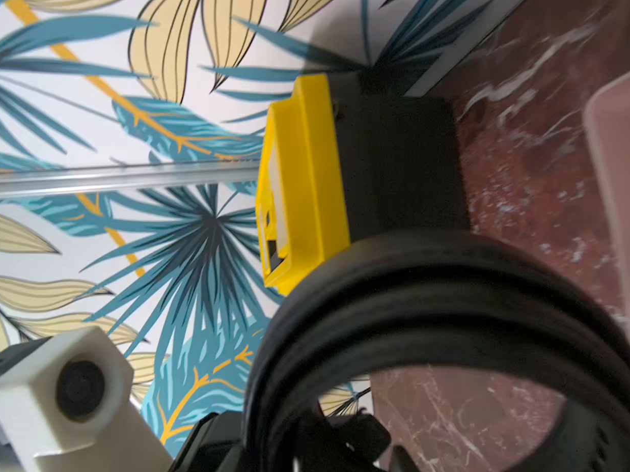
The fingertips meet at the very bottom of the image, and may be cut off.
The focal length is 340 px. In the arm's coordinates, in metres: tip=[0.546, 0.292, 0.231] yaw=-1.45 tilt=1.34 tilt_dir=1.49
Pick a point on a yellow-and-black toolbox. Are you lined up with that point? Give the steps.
Yellow-and-black toolbox: at (305, 179)
Going straight down, the gripper lands at: (316, 463)
Gap right in the picture ≈ -0.219 m
Gap up in the picture ≈ 0.064 m
Picture right, in the arm's axes = (cos(yaw), sin(yaw)) = (cos(-1.45), sin(-1.45)) = (0.121, -0.993)
Picture up, in the arm's axes = (-sin(yaw), cos(yaw)) = (0.993, 0.121)
Move = gap right × picture right + gap up × picture up = -0.219 × (0.121, -0.993) + 0.064 × (0.993, 0.121) = (0.037, 0.225) m
Target = tip + move = (0.546, 0.292) + (0.037, 0.225) = (0.583, 0.517) m
Length of the move = √(0.037² + 0.225²) = 0.228 m
Lined up (within 0.02 m)? 0.228 ≥ 0.02, so no
